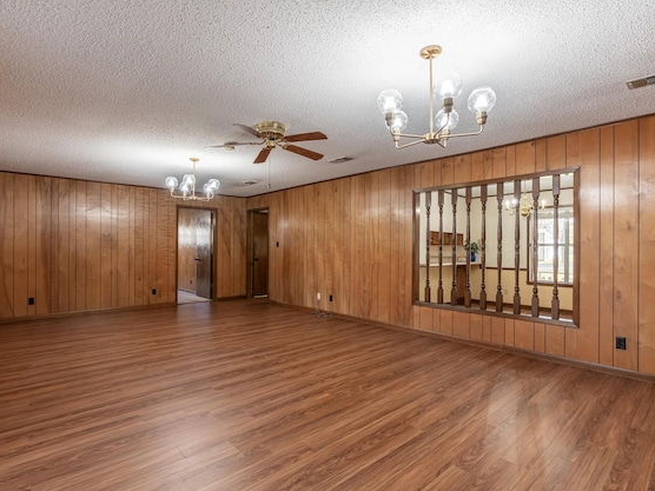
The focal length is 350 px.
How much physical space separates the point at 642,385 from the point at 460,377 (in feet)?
5.15

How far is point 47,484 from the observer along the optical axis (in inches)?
68.1

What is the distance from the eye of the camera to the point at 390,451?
2.10 m

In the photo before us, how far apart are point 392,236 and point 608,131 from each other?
2.76 m

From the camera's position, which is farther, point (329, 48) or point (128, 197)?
point (128, 197)

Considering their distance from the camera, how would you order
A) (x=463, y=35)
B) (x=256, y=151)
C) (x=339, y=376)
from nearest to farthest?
1. (x=463, y=35)
2. (x=339, y=376)
3. (x=256, y=151)

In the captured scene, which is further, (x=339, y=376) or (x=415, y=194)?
(x=415, y=194)

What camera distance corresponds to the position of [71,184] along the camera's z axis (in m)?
6.14

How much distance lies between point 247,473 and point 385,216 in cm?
425

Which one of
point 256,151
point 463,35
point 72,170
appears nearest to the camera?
point 463,35

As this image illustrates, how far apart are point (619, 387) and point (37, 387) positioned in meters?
5.01

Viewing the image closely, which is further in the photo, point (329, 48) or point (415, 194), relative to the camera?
point (415, 194)

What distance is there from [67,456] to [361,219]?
4707 mm

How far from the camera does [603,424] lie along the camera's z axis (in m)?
2.49

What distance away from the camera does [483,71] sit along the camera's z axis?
2494 mm

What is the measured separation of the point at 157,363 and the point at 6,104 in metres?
2.69

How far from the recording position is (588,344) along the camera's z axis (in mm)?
3662

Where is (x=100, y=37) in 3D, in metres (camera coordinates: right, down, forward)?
(-1.32, -1.21, 2.02)

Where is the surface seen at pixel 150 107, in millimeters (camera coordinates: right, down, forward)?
(-1548, -1202, 3046)

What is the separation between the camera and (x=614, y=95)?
2918 mm

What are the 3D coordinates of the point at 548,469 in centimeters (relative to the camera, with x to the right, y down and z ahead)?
(121, 122, 197)

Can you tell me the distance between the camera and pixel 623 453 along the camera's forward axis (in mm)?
2139

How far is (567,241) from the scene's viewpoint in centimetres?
646
